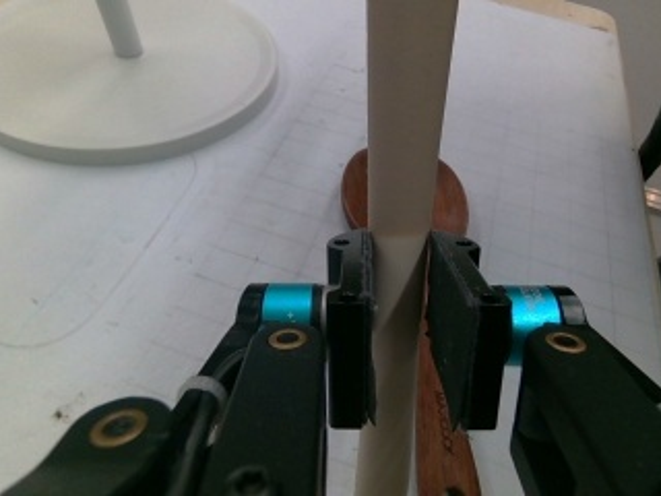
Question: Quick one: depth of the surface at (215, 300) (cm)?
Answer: approximately 22.2 cm

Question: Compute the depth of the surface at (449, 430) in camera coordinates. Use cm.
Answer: approximately 17.8 cm

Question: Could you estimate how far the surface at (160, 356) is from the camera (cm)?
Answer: approximately 20.3 cm

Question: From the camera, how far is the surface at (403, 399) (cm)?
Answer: approximately 10.7 cm

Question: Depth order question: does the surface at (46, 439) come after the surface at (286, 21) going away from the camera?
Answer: no

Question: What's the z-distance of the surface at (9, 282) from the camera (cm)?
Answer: approximately 22.0 cm

